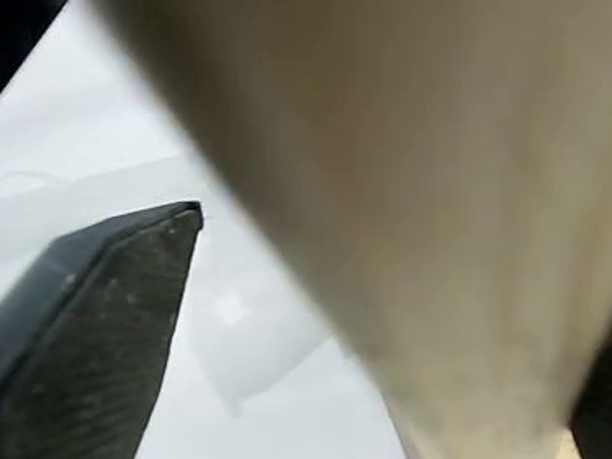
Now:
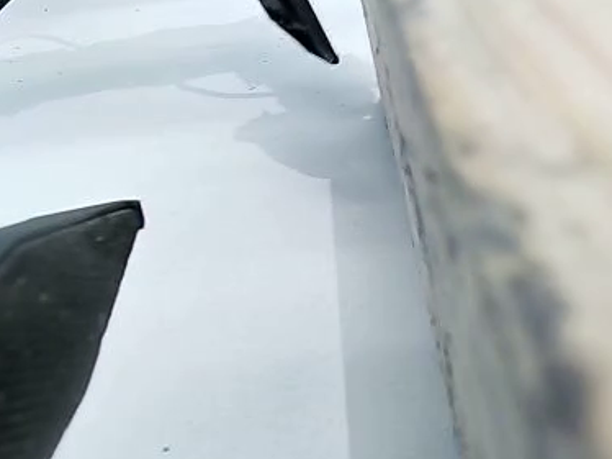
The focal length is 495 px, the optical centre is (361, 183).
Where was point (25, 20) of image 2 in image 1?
[2, 157]
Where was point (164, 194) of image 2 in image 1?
hidden
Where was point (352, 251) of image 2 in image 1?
[309, 378]
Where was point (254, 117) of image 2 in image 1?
[220, 249]
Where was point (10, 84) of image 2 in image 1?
out of view
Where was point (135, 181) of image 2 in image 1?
hidden
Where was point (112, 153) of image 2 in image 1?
hidden
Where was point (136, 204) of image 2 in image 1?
on the gripper
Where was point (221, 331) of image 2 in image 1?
out of view
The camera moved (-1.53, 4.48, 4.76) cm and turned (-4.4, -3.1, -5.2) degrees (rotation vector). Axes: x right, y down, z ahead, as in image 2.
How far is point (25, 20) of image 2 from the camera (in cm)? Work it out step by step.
Match in image 1: (2, 157)
Lens distortion: small
With the camera's turn undone = (2, 157) rotated by (4.4, 3.1, 5.2) degrees = (44, 90)
Disparity in y = 90 - 20 = 70 px
Pixels from centre = 90 - 183 = -93 px
Depth = (focal length * move down - pixels from centre * move ahead) / disparity = (495 * 4.48 - (-93) * 4.76) / 70 = (2217.6 - (-442.68)) / 70 = 2660.28 / 70 = 38.0 cm
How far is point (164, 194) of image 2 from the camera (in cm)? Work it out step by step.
Match in image 1: hidden, so can't triangulate
Depth ~ 22.5 cm
